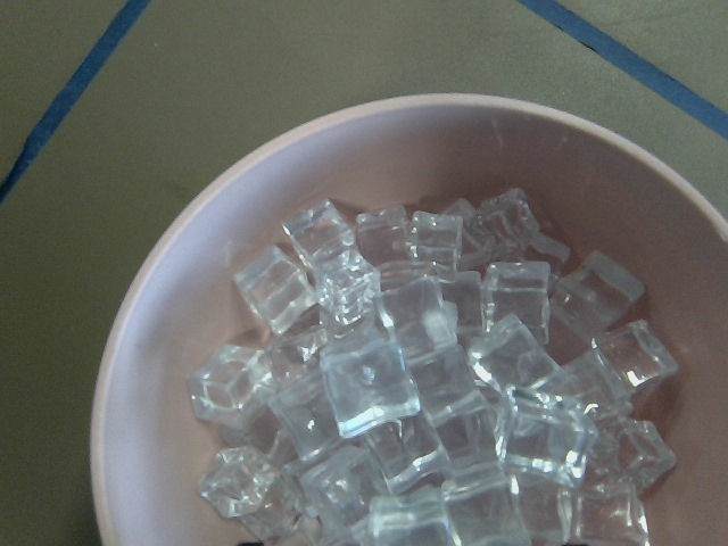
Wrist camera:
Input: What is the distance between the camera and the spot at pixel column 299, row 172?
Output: 16.9 centimeters
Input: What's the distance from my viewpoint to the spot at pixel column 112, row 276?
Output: 25.0 centimeters
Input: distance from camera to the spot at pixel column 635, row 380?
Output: 19.0 centimeters
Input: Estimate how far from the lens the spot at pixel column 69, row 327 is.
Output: 24.9 centimeters
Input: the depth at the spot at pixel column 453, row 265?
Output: 19.2 centimeters
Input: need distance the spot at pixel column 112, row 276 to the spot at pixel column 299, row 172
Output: 13.3 centimeters
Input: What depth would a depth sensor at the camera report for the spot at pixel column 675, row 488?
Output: 18.3 centimeters
